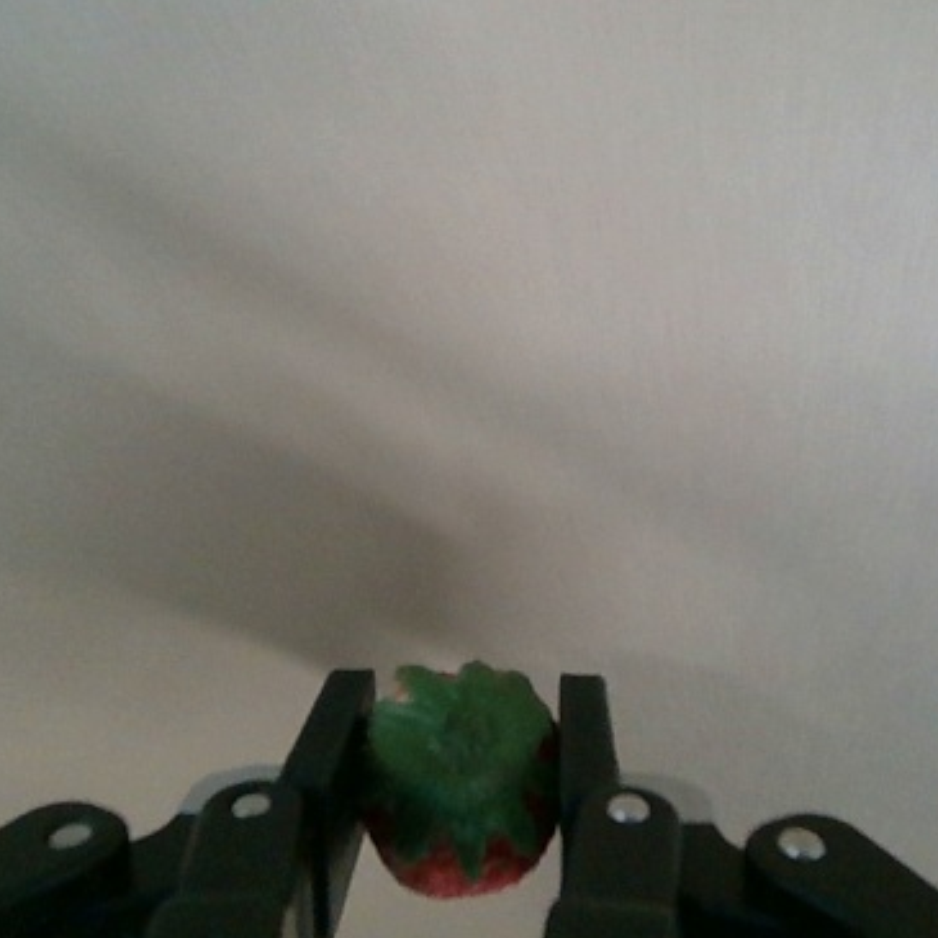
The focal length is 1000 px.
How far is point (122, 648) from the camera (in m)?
0.20
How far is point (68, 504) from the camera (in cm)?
19.2
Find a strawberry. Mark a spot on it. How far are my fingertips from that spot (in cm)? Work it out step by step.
Where the fingertips would meet: pixel (464, 770), depth ≈ 16.4 cm
Strawberry: pixel (463, 743), depth ≈ 13.3 cm
Forward = object depth − fingertip depth = 13.3 − 16.4 = -3.1 cm
Right of the fingertips ≈ 0.2 cm
Down from the fingertips ≈ -1.5 cm
Straight-line distance = √(forward² + right² + down²) = √((-3.1)² + 0.2² + (-1.5)²) = 3.4 cm
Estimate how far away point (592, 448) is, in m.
0.19
